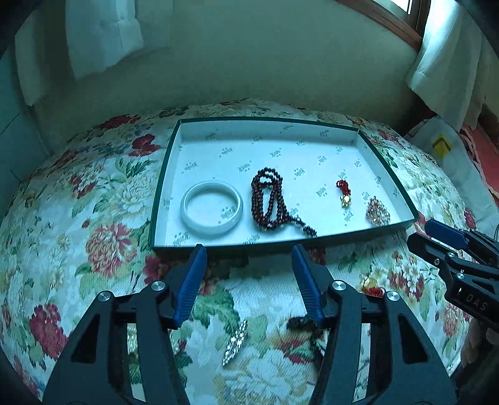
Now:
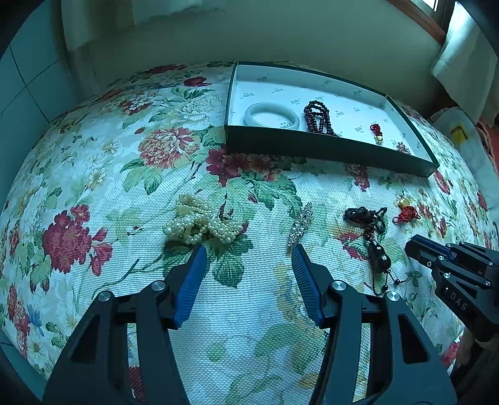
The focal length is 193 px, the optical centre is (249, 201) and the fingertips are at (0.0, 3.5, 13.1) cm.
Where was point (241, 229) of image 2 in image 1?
[180, 346]
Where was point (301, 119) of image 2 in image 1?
[245, 200]
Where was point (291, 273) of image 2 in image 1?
[229, 382]
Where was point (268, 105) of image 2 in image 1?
[210, 185]
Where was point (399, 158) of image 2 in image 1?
[366, 233]
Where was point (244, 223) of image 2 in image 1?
[182, 341]
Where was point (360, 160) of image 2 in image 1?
[317, 244]
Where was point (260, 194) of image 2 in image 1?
[196, 311]
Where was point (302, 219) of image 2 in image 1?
[239, 335]
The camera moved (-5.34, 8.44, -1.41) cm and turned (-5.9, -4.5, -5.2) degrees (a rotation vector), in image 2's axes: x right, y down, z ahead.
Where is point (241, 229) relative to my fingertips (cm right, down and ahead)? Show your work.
In image 1: (180, 346)
Lens distortion: too large to triangulate
Depth by eye ~ 14.7 cm
Right of the camera = (x - centre x) * depth / focal length = (241 - 249) * 14.7 / 193 = -0.6 cm
Down from the camera = (y - centre y) * depth / focal length = (229 - 201) * 14.7 / 193 = 2.1 cm
From the fingertips = (right, down, depth) - fingertips = (-0.6, 2.1, 14.7) - (0.0, 3.5, 13.1) = (-0.6, -1.4, 1.6) cm
Between the fingers? no
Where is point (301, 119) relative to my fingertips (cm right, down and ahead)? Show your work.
In image 1: (245, 200)
Lens distortion: too large to triangulate
Depth by eye ~ 24.1 cm
Right of the camera ~ 7.1 cm
Down from the camera ~ -11.2 cm
From the fingertips = (right, down, depth) - fingertips = (7.1, -11.2, 24.1) - (0.0, 3.5, 13.1) = (7.1, -14.7, 11.0) cm
Between the fingers? no
